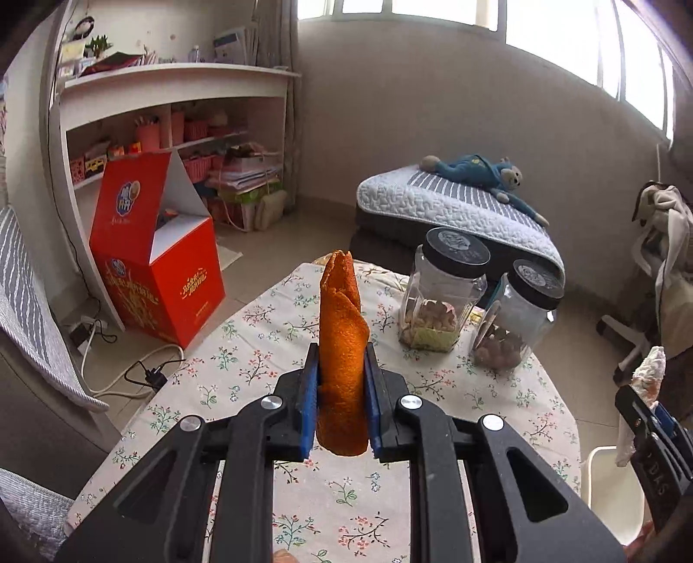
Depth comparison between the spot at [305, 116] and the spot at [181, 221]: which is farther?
The spot at [305, 116] is more distant.
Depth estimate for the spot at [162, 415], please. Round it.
It's roughly 25 cm from the lens.
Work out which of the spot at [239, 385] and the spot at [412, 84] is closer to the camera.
The spot at [239, 385] is closest.
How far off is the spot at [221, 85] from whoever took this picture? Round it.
I'd say 64 cm.
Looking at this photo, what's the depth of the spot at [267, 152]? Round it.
Roughly 106 cm from the viewpoint.
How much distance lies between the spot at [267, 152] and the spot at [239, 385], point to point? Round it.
It's about 107 cm.
